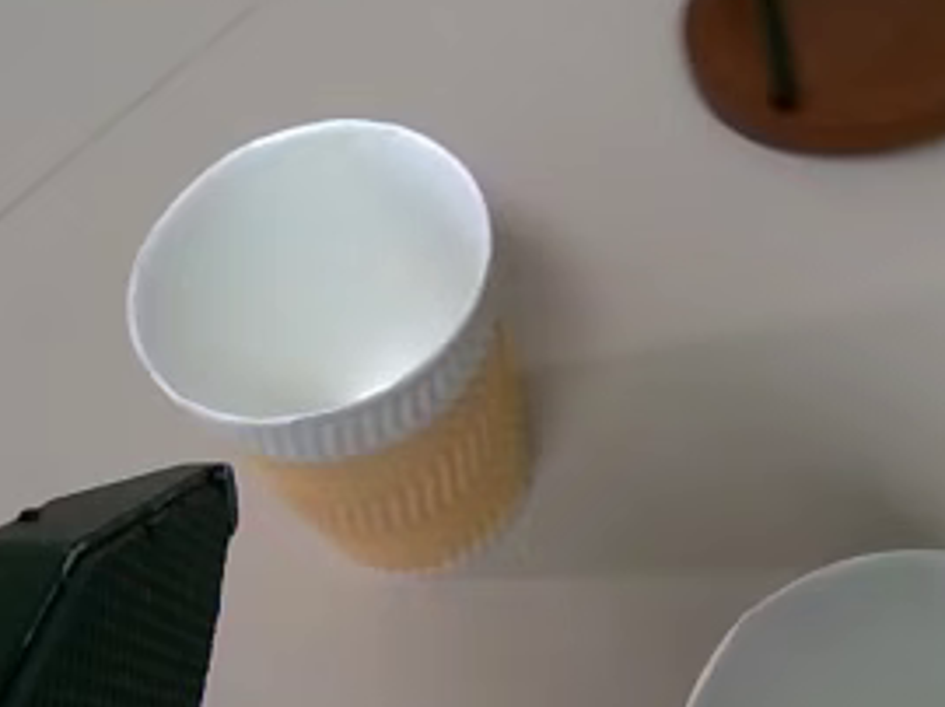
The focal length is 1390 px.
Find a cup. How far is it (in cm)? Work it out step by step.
Location: (313, 302)
Opposite edges: (201, 175), (526, 473)
Size in the image = √((526 - 201)² + (473 - 175)²) = 441 px
True size ≈ 9.8 cm
Depth = focal length × true size / size in the image = 1390 × 9.8 / 441 = 30.9 cm
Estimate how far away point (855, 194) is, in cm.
36.1
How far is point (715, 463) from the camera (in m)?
0.330
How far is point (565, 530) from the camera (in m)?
0.329
